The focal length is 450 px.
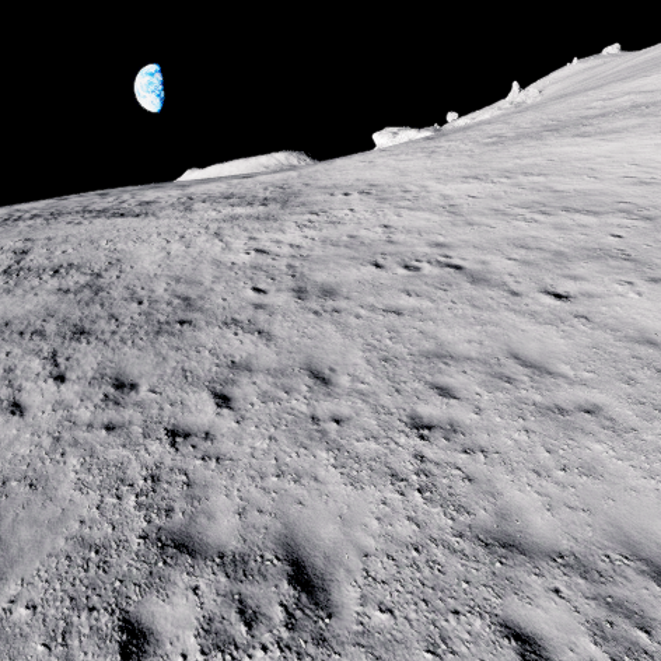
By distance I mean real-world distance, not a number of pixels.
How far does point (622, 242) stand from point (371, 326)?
8.19m

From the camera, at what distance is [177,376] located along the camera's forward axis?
9466 millimetres

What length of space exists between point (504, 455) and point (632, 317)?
17.6 feet

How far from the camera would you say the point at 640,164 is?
18525mm

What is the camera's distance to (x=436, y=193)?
67.2 feet

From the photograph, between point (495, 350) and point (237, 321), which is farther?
point (237, 321)

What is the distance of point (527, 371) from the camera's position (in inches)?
338

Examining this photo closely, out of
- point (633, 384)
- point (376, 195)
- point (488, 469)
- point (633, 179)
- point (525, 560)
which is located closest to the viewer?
point (525, 560)

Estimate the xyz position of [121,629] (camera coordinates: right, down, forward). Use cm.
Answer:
(-234, 332, 502)

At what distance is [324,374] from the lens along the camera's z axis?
904 centimetres

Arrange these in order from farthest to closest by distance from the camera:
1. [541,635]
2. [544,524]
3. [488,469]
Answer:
[488,469], [544,524], [541,635]

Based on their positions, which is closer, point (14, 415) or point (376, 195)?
point (14, 415)

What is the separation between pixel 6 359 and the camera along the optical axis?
425 inches

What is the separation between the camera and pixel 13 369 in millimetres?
10324

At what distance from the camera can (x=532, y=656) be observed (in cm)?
459

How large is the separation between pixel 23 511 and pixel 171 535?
241 centimetres

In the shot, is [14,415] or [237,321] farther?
[237,321]

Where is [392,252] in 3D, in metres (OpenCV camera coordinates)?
(2.03, -2.58, 14.73)

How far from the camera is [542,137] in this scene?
2646 centimetres

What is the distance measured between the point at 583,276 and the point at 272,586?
10461 mm

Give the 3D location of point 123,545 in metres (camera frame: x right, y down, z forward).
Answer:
(-2.75, 2.84, 5.95)

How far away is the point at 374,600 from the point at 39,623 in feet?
12.5

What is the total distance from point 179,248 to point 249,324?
8.84m
